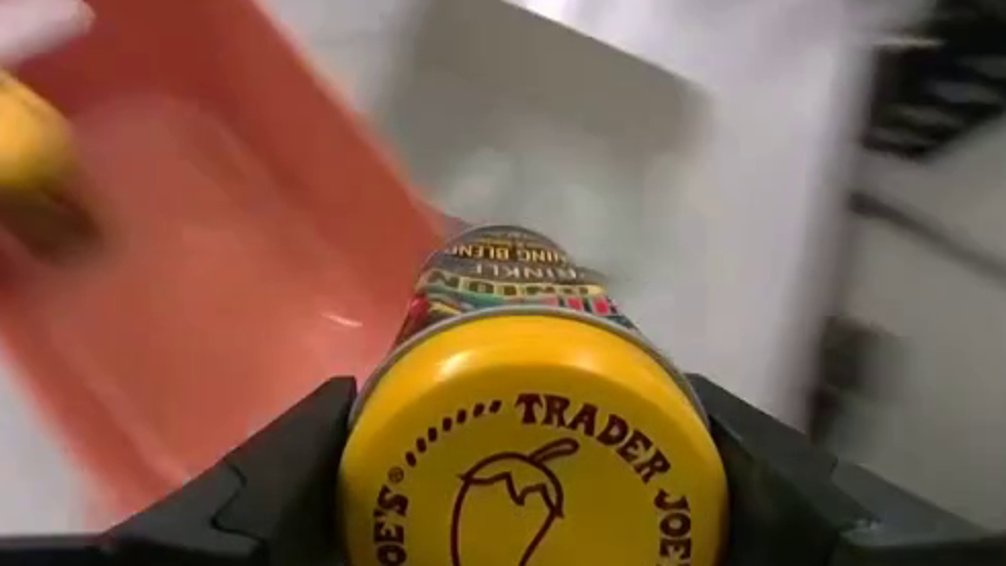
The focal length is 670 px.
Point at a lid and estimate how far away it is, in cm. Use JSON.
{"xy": [402, 415], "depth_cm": 7.7}
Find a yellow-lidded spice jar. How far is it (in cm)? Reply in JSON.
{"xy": [531, 487], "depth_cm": 7.7}
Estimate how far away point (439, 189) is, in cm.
45.2
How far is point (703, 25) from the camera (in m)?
0.565
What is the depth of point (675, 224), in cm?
49.6
